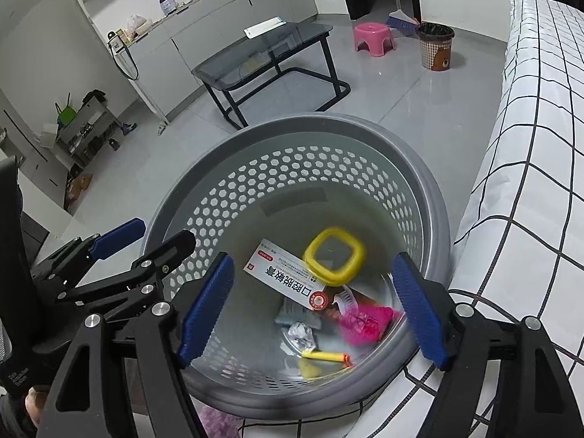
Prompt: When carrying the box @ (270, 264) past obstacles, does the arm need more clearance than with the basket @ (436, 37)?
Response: No

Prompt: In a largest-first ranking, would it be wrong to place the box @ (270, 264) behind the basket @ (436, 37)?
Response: No

